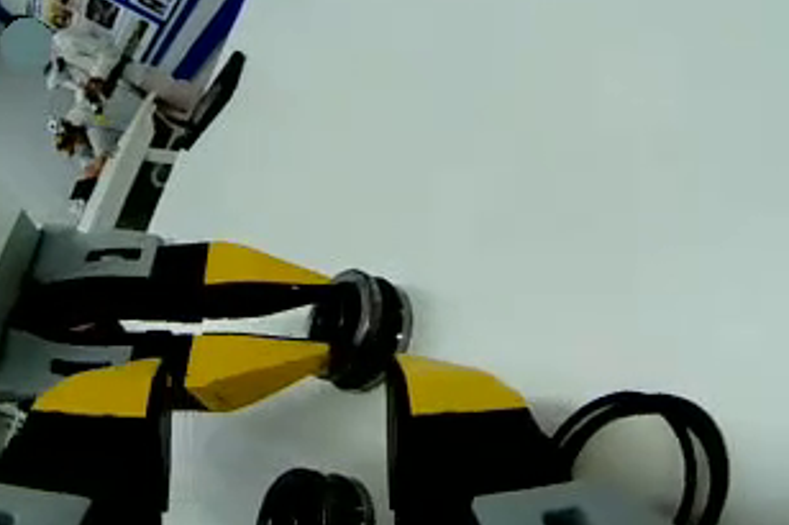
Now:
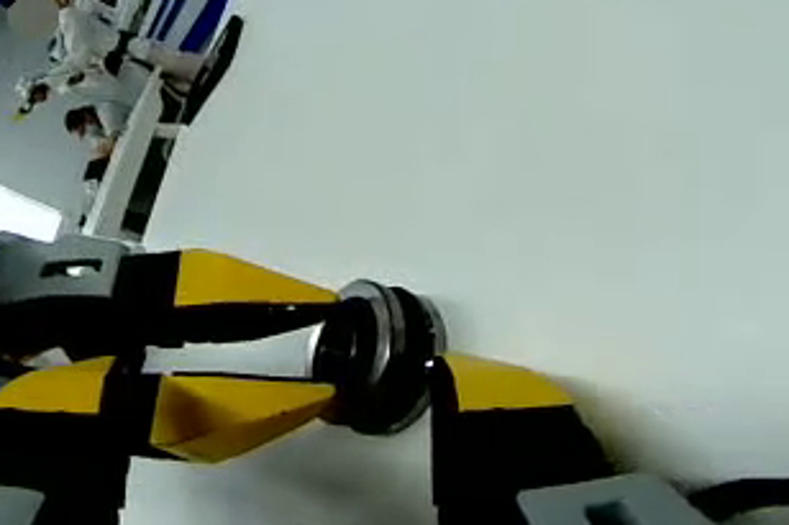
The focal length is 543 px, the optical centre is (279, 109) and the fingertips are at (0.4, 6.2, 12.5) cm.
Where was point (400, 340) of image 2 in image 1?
[377, 314]
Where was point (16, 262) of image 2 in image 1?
[62, 249]
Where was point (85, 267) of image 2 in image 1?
[123, 255]
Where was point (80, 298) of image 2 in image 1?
[122, 278]
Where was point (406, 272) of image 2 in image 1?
[389, 264]
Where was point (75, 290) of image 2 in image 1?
[117, 272]
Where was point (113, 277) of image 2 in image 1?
[152, 262]
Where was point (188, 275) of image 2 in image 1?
[214, 261]
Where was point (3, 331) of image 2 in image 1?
[49, 306]
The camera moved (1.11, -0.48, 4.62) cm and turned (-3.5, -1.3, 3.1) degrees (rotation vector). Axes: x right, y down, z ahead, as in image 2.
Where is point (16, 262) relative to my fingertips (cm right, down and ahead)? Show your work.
Same point in image 1: (62, 249)
Lens distortion: too large to triangulate
Depth by eye ≈ 16.8 cm
Right of the camera ≈ -9.1 cm
Down from the camera ≈ 5.3 cm
Offset = (right, down, depth) - fingertips = (-9.1, 5.3, 16.8) - (0.4, 6.2, 12.5) = (-9.5, -0.9, 4.3) cm
Would closing now pinch that exact spot? no
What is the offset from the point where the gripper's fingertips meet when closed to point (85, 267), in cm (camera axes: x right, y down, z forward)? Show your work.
Same point in image 1: (123, 255)
Lens distortion: too large to triangulate
Depth by eye ≈ 16.6 cm
Right of the camera ≈ -6.4 cm
Down from the camera ≈ 5.2 cm
Offset = (right, down, depth) - fingertips = (-6.4, 5.2, 16.6) - (0.4, 6.2, 12.5) = (-6.8, -1.0, 4.1) cm
Would closing now pinch that exact spot? no
